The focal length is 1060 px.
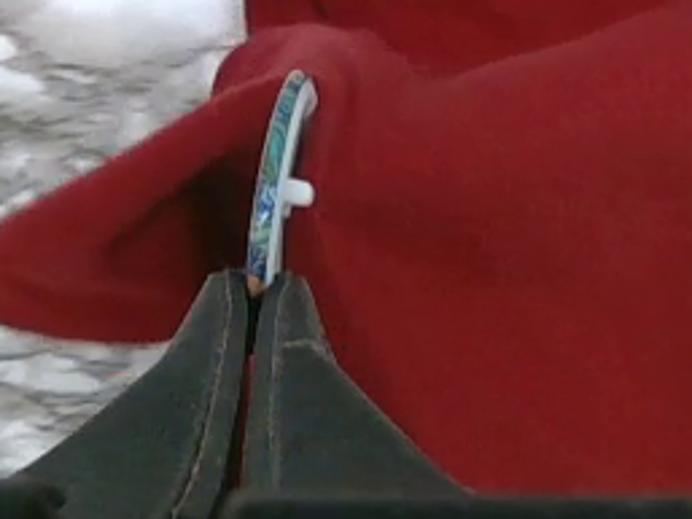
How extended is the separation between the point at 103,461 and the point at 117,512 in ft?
0.041

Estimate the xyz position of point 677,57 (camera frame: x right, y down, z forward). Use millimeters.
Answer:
(126, -77, 401)

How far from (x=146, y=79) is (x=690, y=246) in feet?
0.697

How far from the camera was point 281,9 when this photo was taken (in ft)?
1.272

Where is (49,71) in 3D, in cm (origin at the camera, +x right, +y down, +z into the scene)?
(-11.0, -7.0, 38.3)

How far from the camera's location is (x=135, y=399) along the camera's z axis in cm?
9.9

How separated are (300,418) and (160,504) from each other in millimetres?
23

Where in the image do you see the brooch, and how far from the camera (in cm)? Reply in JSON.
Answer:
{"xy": [284, 170], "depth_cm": 15.1}

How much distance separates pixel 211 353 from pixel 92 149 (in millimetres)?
289

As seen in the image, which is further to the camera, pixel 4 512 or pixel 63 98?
pixel 63 98

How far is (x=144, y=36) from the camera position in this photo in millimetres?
389

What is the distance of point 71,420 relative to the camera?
1.258ft

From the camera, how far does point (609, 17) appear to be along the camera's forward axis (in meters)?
0.416

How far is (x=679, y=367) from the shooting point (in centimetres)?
40.4

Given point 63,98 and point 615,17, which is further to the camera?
point 615,17

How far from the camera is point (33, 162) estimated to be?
382 millimetres

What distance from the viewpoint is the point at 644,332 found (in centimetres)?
39.8
